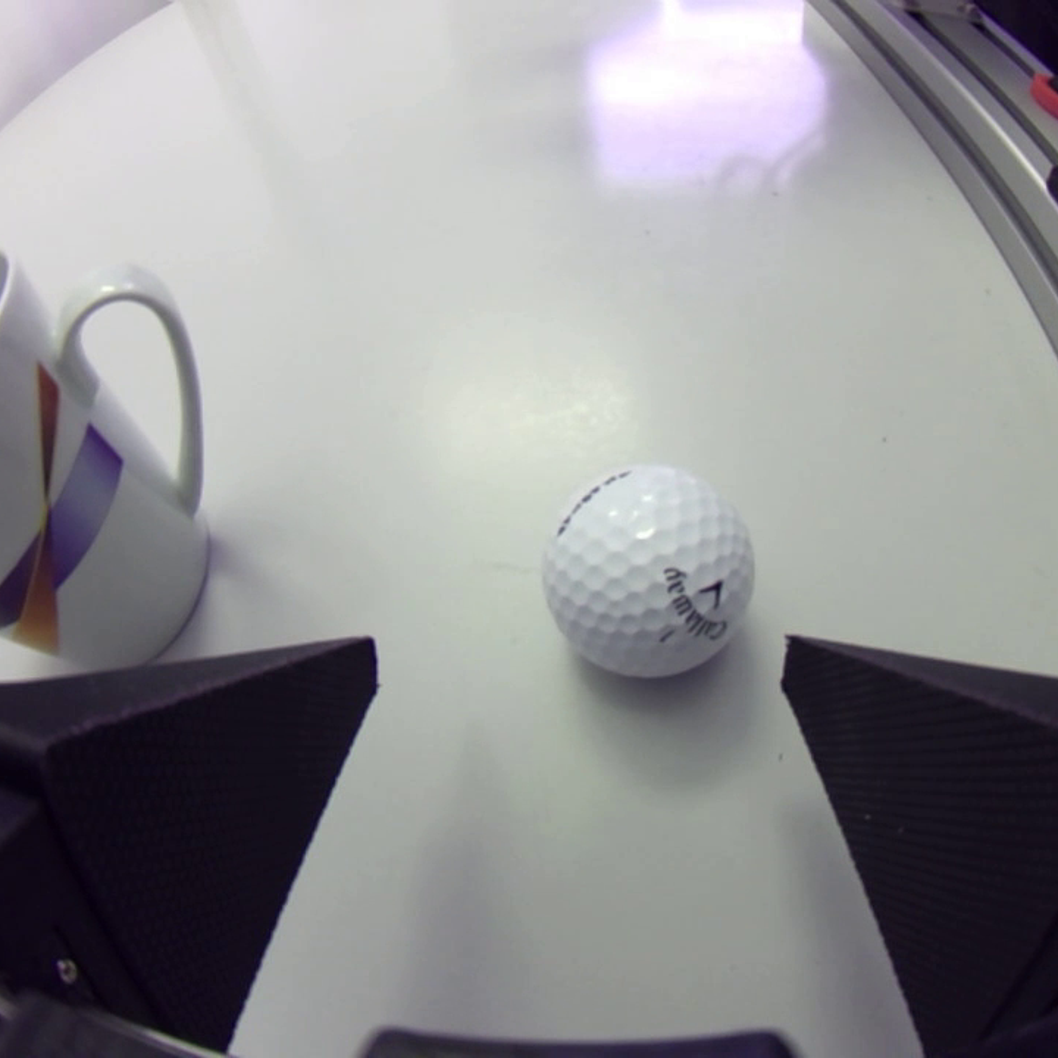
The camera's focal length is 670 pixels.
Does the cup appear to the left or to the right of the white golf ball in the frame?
Left
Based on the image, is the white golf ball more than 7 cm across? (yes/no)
No
